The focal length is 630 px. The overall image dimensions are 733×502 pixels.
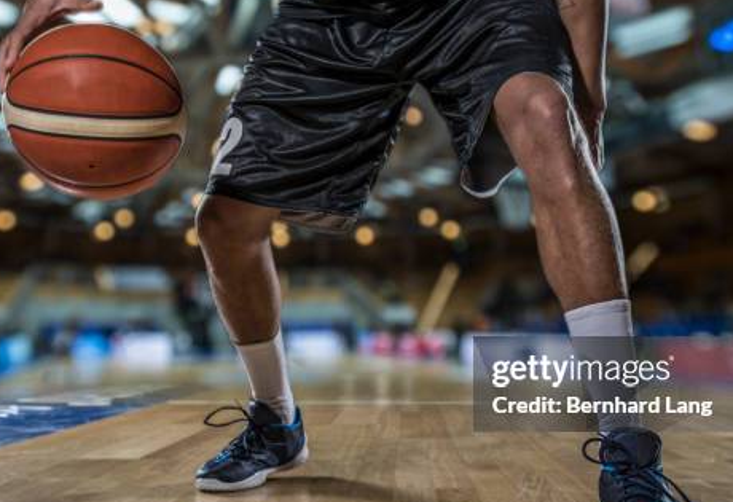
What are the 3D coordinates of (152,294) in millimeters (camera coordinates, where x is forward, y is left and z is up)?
(26092, 8739, -1771)

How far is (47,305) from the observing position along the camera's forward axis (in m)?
23.8

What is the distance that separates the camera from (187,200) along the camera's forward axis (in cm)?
2353

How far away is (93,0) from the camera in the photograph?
1.33 m

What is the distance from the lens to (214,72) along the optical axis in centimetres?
1308

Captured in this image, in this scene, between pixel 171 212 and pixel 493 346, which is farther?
pixel 171 212

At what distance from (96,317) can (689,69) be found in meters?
21.9

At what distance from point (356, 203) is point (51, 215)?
2492 cm

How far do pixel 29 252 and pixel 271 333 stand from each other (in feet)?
79.3

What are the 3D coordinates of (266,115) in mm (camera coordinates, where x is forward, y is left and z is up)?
(1387, 214, 292)

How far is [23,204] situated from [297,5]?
24114 millimetres

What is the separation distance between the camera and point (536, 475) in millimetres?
1491

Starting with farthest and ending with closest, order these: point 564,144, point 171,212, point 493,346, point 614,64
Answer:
1. point 171,212
2. point 614,64
3. point 493,346
4. point 564,144

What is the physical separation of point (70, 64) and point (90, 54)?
0.15ft

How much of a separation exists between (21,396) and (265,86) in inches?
116

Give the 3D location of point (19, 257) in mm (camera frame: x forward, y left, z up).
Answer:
(22574, 12129, -239)

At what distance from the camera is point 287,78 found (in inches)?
54.9

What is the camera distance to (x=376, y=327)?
25.7m

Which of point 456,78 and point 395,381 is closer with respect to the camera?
point 456,78

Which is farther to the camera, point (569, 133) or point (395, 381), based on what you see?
point (395, 381)

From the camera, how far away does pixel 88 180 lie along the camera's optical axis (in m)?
1.51

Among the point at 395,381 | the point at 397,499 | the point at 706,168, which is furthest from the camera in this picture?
the point at 706,168

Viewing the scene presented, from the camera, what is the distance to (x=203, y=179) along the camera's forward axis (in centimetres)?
2029
